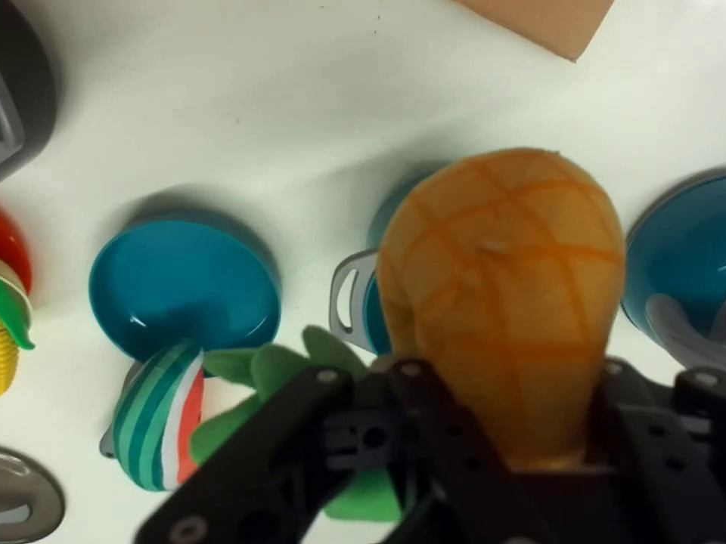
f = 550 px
Input: distance from the surface at (175,247) to the surface at (305,418)? (Unit: centimetres) Roughly is fine.
Output: Around 26cm
Input: Guess how far the surface at (172,432) is from the lens. (Unit: centimetres) Roughly is fine.
Output: Around 34cm
Input: Say whether the surface at (10,226) is located less than 20cm from the camera that shot this.
Output: No
Input: Check if the surface at (305,418) is closer to camera than the surface at (334,192).
Output: Yes
Input: So how much further back is the surface at (175,247) than the surface at (504,375), then? (Unit: centimetres) Roughly is fine.
Output: Around 22cm
Input: Give the 3D distance separating the surface at (334,192) and the surface at (10,226). (Unit: centimetres) Roughly is fine.
Output: Around 20cm
Input: Checking: how far is the surface at (559,110) from my camera right now? (Unit: centimetres) Roughly is fine.
Output: Around 32cm
Input: Kindly provide the distance between the surface at (504,375) and the surface at (559,110). (Unit: centimetres) Roughly is fine.
Output: Around 24cm
